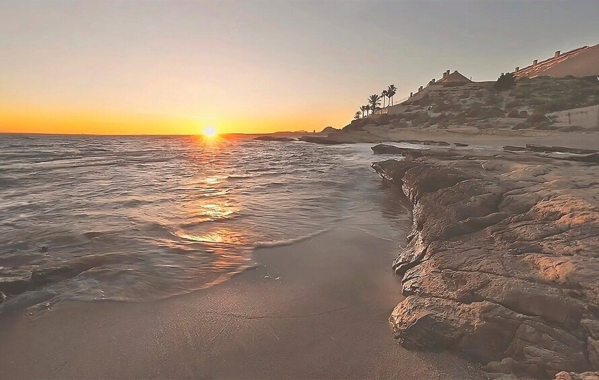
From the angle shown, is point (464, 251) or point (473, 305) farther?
point (464, 251)

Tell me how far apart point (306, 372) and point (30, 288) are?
3.88 m

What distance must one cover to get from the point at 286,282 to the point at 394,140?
4175cm

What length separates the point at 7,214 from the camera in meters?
7.46

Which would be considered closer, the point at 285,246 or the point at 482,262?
the point at 482,262

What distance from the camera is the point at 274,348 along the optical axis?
2840 millimetres

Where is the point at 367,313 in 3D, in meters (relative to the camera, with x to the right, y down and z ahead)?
(0.78, 1.43, 3.37)

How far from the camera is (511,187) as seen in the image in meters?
4.89

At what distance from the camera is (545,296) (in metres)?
2.41

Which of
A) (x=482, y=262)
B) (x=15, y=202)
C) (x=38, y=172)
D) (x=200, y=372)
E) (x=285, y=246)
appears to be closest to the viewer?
(x=200, y=372)

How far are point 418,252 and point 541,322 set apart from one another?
6.86ft

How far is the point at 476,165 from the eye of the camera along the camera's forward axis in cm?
758

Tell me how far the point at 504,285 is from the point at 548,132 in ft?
111

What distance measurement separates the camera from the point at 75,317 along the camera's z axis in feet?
10.9

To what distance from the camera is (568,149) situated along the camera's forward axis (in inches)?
591

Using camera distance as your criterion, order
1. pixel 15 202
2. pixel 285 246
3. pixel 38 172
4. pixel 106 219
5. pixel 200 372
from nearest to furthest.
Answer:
pixel 200 372 → pixel 285 246 → pixel 106 219 → pixel 15 202 → pixel 38 172

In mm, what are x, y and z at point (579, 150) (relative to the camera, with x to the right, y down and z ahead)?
(14578, -2070, 15156)

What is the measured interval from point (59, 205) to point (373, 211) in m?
8.95

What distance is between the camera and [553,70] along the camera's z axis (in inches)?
2315

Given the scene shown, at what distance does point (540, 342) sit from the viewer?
2209mm

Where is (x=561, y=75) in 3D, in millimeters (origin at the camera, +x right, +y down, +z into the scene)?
(49647, -21669, 55062)

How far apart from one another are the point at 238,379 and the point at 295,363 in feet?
1.69

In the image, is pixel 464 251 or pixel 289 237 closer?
pixel 464 251
